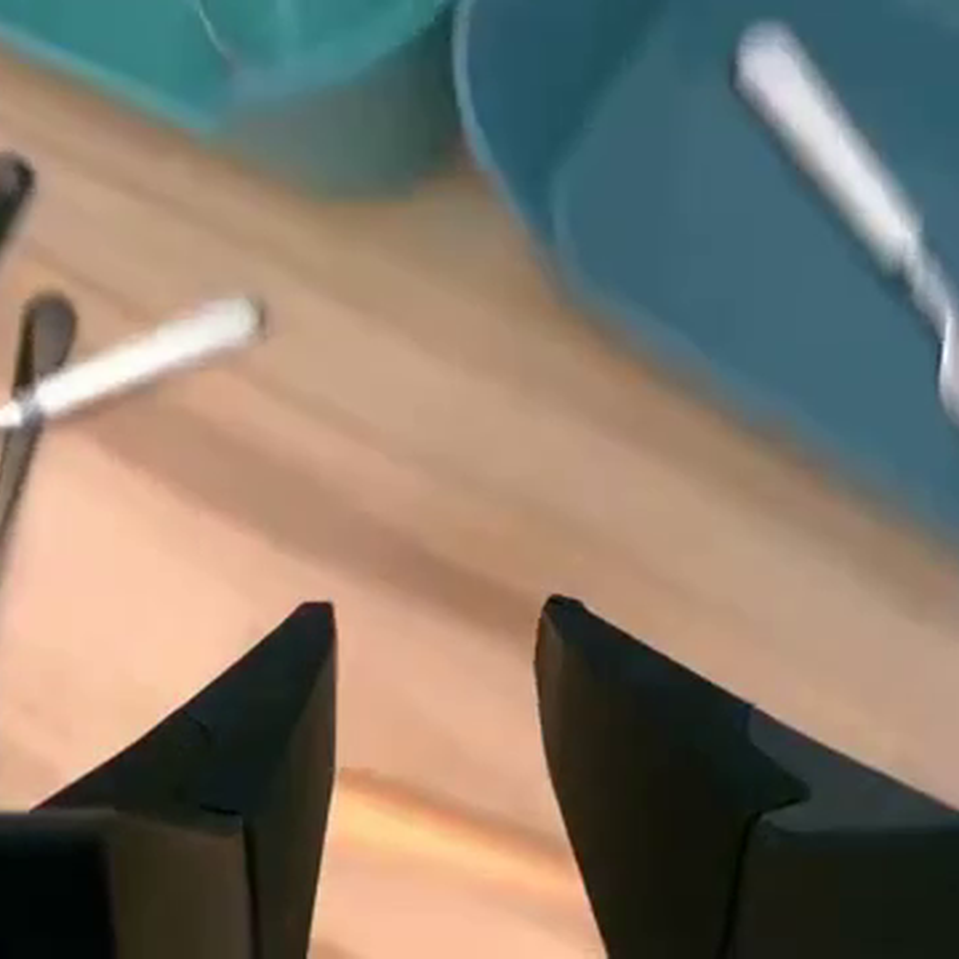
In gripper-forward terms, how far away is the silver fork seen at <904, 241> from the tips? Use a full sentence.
The forward distance from the fingertips along the tool axis to the silver fork seen at <904, 241> is 17.7 cm.
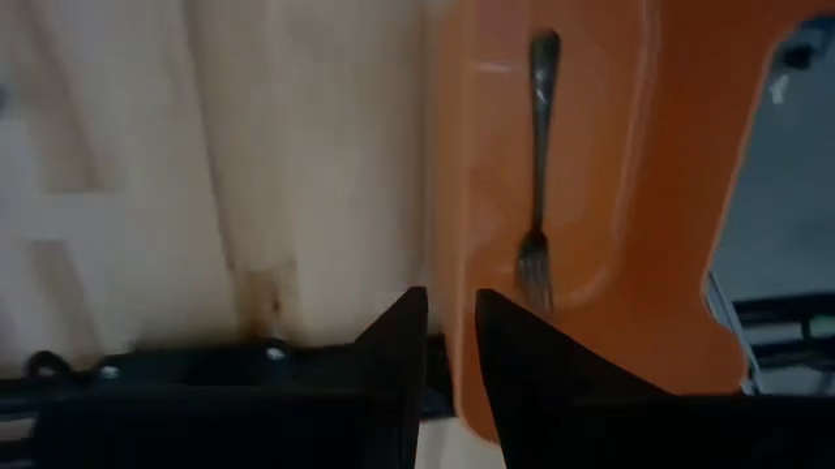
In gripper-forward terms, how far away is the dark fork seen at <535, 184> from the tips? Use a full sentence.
The forward distance from the fingertips along the tool axis to the dark fork seen at <535, 184> is 20.9 cm.
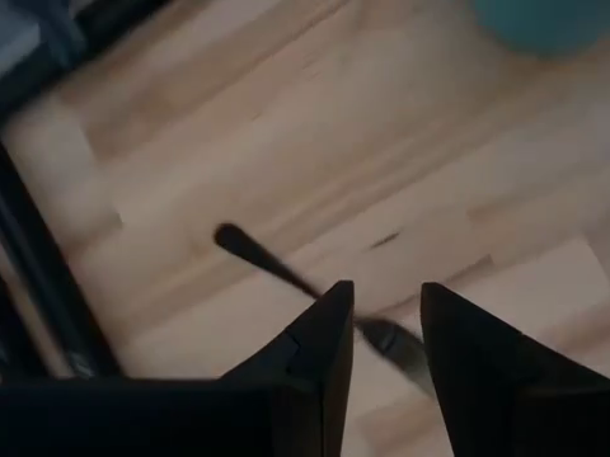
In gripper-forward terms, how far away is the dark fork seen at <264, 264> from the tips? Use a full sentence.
The forward distance from the fingertips along the tool axis to the dark fork seen at <264, 264> is 14.7 cm.
